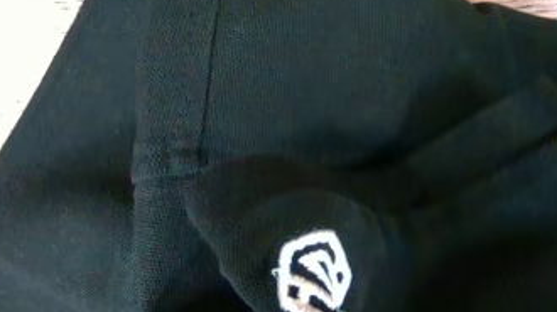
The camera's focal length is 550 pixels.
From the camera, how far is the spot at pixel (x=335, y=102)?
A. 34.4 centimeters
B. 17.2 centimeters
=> B
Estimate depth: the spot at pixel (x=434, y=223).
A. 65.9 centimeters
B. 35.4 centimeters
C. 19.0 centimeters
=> C
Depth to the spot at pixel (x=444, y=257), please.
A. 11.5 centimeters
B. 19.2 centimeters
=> B
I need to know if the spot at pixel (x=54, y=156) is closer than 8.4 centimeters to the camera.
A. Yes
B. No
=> B
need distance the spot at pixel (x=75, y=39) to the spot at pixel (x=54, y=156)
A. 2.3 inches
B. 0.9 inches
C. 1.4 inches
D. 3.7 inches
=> C
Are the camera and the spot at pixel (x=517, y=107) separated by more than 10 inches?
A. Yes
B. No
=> B
